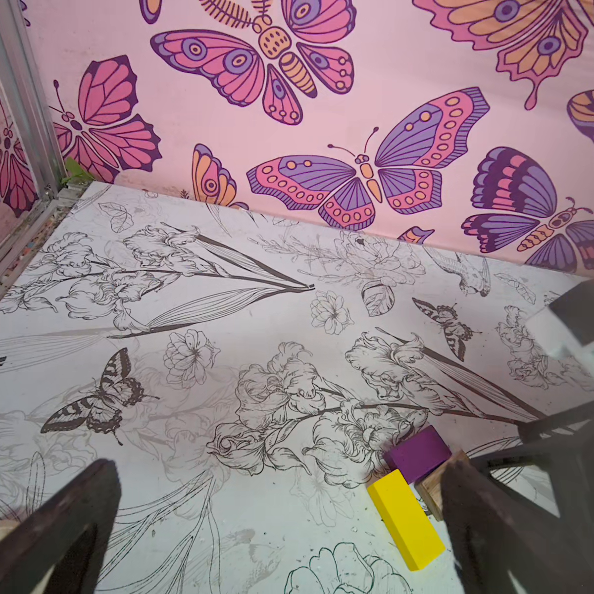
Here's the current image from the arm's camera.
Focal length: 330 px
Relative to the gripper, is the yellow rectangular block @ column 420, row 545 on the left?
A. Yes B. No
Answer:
B
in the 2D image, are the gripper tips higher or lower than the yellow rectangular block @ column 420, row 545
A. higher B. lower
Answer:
A
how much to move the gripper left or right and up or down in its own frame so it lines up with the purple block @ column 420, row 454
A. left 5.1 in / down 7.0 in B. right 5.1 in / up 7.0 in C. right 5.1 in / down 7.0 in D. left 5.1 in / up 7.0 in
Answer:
C
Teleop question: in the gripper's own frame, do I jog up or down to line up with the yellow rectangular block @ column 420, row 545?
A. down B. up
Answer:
A
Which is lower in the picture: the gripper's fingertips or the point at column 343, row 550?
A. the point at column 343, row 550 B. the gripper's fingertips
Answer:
A
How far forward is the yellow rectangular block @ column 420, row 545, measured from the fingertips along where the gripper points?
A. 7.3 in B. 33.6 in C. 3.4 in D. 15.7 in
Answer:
C
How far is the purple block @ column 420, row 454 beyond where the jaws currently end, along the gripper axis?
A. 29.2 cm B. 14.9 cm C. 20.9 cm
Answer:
B
